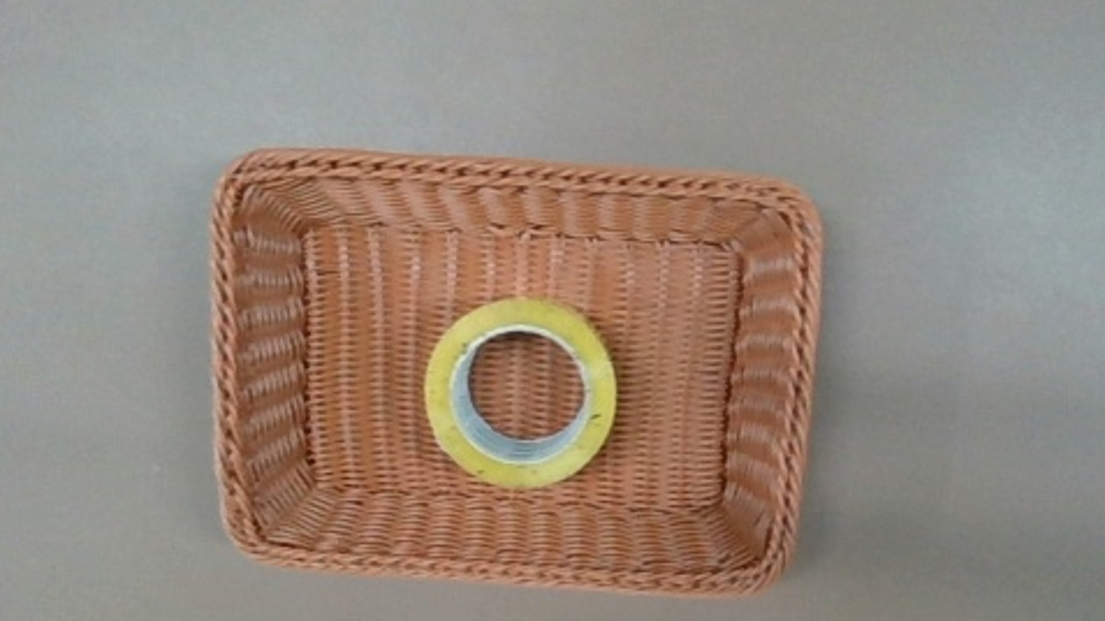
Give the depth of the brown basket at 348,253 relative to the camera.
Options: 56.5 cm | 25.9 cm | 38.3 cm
56.5 cm
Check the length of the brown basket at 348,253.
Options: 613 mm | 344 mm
344 mm
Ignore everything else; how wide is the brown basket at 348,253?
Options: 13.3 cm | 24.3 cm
24.3 cm
